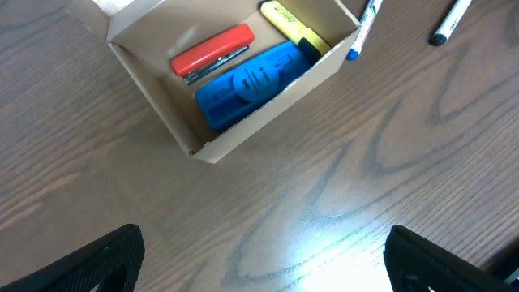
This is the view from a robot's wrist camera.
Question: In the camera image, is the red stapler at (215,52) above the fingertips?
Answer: Yes.

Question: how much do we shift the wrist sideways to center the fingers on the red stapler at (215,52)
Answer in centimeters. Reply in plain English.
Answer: The lateral move that lines the hand up with the red stapler at (215,52) is 5.3 cm to the left.

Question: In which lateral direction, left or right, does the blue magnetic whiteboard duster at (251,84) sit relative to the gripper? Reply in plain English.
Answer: To grasp the blue magnetic whiteboard duster at (251,84), the jaws have to slide left.

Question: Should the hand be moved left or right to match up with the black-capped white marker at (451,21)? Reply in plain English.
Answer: To reach the black-capped white marker at (451,21), the hand has to go right.

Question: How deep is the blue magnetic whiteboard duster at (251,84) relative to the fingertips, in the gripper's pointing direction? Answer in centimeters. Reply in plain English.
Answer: In the gripper's forward direction, the gap from the tips to the blue magnetic whiteboard duster at (251,84) measures 23.1 cm.

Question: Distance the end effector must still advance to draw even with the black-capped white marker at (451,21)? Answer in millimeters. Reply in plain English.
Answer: In the pointing direction, the distance still to close between the jaws and the black-capped white marker at (451,21) is 277 mm.

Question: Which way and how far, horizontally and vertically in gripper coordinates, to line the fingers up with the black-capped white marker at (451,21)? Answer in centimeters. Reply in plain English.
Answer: Aligning the claw with the black-capped white marker at (451,21) in gripper coordinates takes 22.8 cm to the right and 7.0 cm up.

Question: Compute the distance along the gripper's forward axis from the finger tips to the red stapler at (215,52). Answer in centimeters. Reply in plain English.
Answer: Projected onto the approach axis, the distance from the fingertips to the red stapler at (215,52) comes to 24.9 cm.

